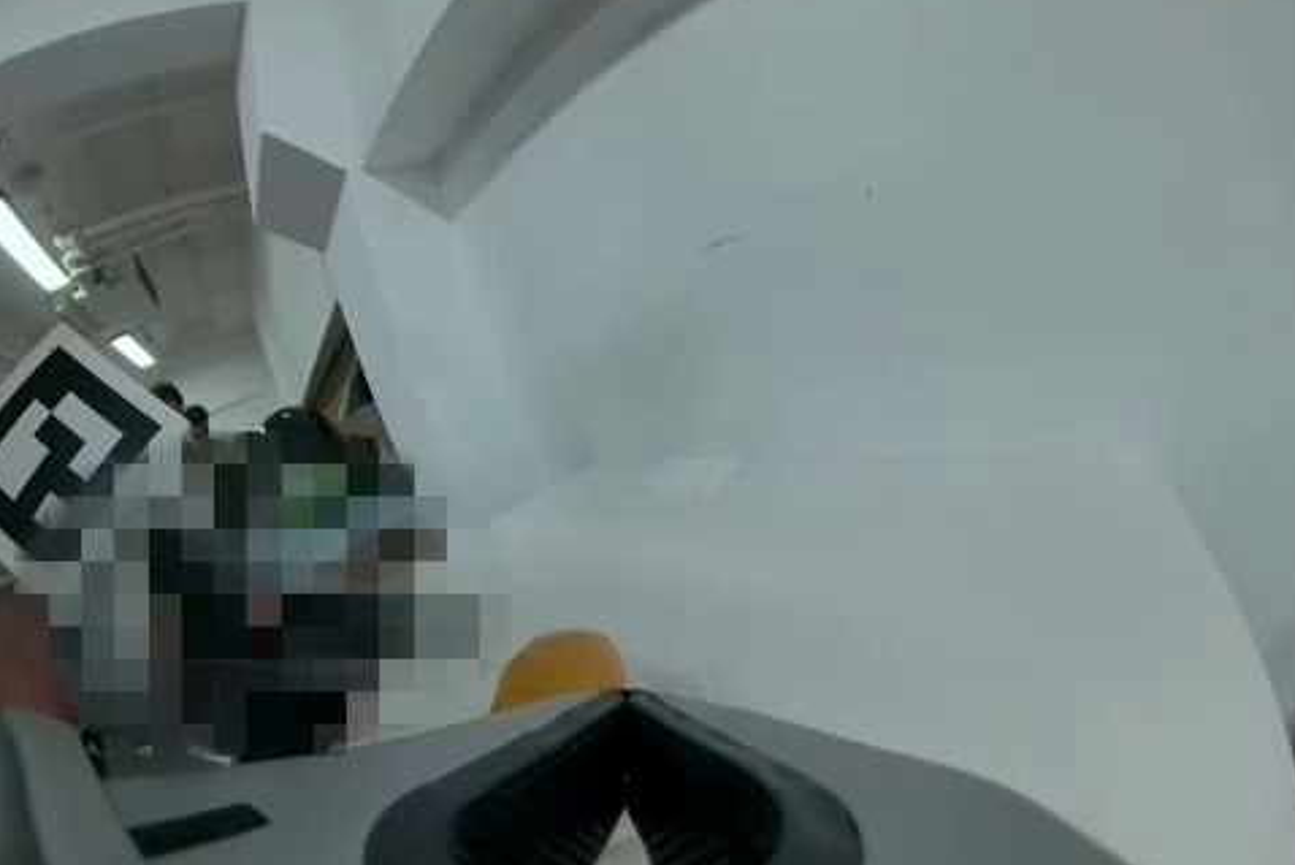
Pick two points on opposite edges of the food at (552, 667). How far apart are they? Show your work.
Actual span: about 6.6 cm
Edges: (499, 678), (619, 655)
Span in pixels = sqrt((619 - 499)^2 + (678 - 655)^2) = 122 px
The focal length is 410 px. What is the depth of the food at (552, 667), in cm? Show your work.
Depth = focal length * actual span / span in pixels = 410 * 6.6 / 122 = 22.2 cm
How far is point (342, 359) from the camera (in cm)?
186.5
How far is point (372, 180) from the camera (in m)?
0.623
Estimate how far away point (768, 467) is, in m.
0.512
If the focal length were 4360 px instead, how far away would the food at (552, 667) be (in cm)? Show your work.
Depth = focal length * actual span / span in pixels = 4360 * 6.6 / 122 = 235.9 cm
